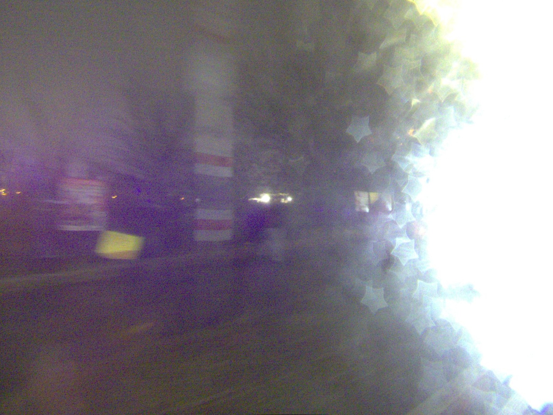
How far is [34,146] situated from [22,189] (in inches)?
85.1

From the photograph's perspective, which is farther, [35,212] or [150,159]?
[150,159]

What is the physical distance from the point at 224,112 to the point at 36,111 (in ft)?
27.5

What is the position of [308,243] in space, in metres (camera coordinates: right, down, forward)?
(1.04, 1.09, 10.81)

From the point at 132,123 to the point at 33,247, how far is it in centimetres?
349

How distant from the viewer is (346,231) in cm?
1332

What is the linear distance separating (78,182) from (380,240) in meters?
9.49

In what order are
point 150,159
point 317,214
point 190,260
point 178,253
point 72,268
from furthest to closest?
point 317,214 > point 150,159 > point 178,253 > point 190,260 > point 72,268

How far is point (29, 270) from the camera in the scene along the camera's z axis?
21.4 ft

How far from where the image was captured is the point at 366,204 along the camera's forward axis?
14807mm

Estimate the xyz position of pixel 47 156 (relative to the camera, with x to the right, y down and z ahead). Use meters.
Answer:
(-6.22, -1.33, 9.64)

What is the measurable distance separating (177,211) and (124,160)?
2109mm

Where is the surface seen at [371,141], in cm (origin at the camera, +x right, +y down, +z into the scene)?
(382, -252, 1354)

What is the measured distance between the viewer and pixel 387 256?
905 cm

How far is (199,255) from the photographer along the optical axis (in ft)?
26.6

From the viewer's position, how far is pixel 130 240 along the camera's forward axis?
9.09 m

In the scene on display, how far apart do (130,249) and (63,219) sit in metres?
1.67

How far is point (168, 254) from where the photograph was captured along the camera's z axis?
8.64m

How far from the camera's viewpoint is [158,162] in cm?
939

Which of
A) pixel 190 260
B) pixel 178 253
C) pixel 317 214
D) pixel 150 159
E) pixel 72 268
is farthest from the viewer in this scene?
pixel 317 214

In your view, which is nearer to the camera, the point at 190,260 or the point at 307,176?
the point at 190,260

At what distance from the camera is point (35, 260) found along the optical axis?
768 centimetres

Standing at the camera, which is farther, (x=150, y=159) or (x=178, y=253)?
(x=150, y=159)
